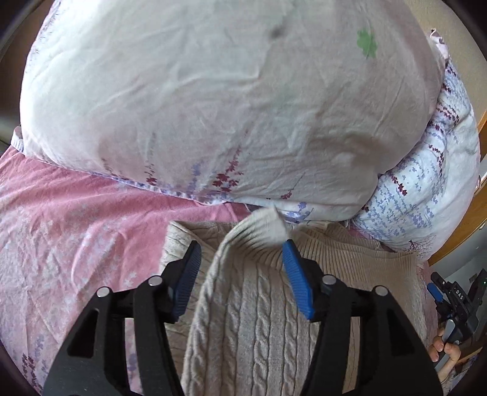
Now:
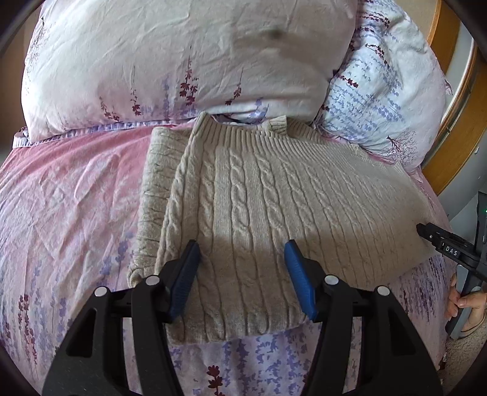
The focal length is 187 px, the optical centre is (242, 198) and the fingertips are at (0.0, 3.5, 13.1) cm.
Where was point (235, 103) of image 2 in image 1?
[276, 199]
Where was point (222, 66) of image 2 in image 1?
[280, 167]
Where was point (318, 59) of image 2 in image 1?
[382, 161]
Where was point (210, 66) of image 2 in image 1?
[264, 164]
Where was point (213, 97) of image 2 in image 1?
[254, 194]
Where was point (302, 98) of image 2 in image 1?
[350, 205]
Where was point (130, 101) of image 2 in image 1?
[143, 173]
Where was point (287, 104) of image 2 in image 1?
[331, 210]
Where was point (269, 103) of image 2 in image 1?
[314, 207]
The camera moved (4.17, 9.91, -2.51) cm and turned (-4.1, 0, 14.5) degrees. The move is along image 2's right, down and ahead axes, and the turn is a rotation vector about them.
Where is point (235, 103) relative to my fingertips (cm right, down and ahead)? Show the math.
In image 1: (276, 199)
Lens distortion: too large to triangulate
Depth by eye ≈ 21.3 cm
Right of the camera ≈ -0.9 cm
Down from the camera ≈ -12.0 cm
Offset = (right, down, depth) − fingertips = (-0.9, -12.0, 21.3) − (0.0, 3.5, 13.1) = (-0.9, -15.5, 8.2) cm
Would the fingertips close on that exact spot? no
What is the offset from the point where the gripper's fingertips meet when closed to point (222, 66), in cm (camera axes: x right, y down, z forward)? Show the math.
In image 1: (280, 167)
Lens distortion: too large to triangulate
Depth by eye ≈ 16.0 cm
Right of the camera ≈ -2.1 cm
Down from the camera ≈ -13.9 cm
Offset = (right, down, depth) − fingertips = (-2.1, -13.9, 16.0) − (0.0, 3.5, 13.1) = (-2.1, -17.4, 2.9) cm
Would the fingertips close on that exact spot? no
